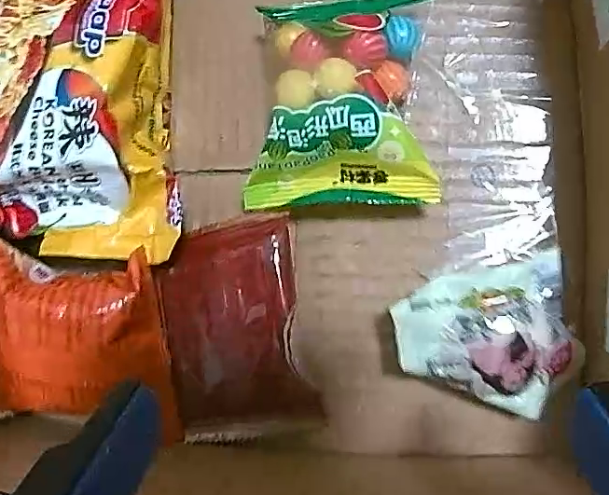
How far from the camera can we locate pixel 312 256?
23.0 centimetres

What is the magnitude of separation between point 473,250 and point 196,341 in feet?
0.380

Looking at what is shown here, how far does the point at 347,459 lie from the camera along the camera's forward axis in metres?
0.217

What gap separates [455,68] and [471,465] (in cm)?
15.9

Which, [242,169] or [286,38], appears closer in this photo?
[286,38]

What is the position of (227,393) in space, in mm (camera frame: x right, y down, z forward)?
(-32, 59, 227)

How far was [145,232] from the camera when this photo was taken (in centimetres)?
21.9

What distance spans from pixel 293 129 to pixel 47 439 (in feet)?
0.542

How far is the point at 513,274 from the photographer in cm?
19.0

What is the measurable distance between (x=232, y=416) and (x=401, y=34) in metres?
0.164

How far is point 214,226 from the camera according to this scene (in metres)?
0.232

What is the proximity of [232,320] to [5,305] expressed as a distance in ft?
0.308

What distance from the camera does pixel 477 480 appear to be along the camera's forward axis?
0.186m

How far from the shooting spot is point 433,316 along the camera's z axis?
192 millimetres

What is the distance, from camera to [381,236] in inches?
8.86

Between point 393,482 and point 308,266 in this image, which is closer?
point 393,482

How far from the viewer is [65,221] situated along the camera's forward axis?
229 millimetres

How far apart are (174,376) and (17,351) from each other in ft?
0.219

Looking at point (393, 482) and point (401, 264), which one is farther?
point (401, 264)

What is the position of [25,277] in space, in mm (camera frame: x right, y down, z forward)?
(-115, 13, 217)

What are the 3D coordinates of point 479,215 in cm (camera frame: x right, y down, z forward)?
(6.8, -1.2, 21.8)
